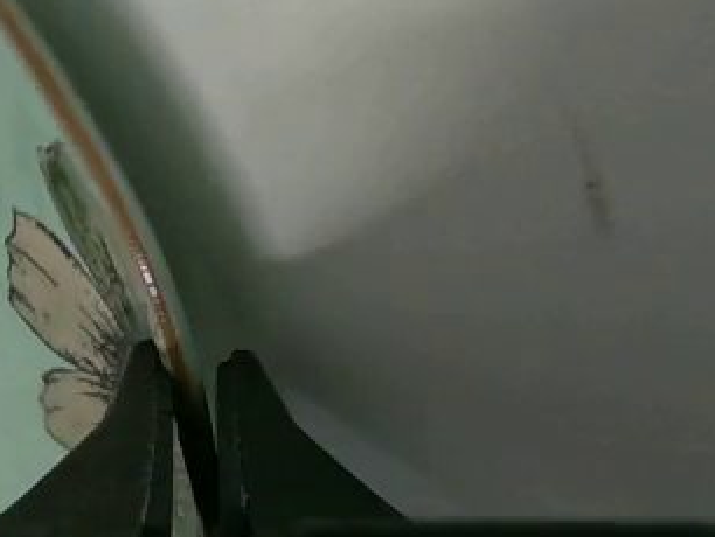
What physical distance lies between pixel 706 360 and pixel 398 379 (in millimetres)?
43

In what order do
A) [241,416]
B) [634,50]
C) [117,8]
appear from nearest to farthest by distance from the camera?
[634,50], [241,416], [117,8]

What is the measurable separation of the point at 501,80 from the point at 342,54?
0.80 inches

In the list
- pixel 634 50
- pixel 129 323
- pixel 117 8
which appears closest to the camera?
pixel 634 50

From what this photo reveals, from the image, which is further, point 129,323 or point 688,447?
point 129,323

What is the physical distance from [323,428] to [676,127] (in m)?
0.076

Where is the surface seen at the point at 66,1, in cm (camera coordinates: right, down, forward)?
(-4.5, -4.2, 13.7)

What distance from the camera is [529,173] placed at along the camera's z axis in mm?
97

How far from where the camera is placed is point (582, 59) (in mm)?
88

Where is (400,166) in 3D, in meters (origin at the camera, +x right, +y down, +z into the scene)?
(0.005, -0.012, 0.108)

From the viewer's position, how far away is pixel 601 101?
0.089 metres

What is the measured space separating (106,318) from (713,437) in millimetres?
98

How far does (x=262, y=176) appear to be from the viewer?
12.5 cm

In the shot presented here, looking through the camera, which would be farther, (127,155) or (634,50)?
(127,155)

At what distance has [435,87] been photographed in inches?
3.92

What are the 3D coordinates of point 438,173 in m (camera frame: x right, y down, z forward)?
(0.009, -0.011, 0.105)

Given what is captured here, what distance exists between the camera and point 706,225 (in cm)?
8.8

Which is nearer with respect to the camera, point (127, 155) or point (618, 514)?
point (618, 514)

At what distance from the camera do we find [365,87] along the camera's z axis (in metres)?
0.106

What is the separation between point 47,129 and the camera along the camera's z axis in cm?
14.3

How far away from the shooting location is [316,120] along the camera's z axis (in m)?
0.113

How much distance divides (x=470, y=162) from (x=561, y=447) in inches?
1.42
